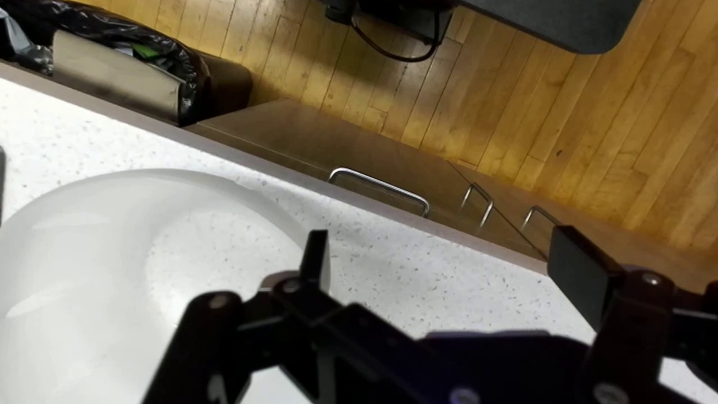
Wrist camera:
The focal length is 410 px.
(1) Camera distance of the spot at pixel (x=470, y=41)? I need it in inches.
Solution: 42.5
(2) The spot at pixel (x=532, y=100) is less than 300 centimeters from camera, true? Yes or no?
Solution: yes
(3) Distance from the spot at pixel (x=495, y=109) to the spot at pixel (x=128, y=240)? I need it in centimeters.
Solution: 103.3
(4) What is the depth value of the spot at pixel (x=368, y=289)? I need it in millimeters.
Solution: 305
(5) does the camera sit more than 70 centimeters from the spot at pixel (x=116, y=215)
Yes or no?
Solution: no
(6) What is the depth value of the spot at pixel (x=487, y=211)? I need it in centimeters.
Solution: 55.6
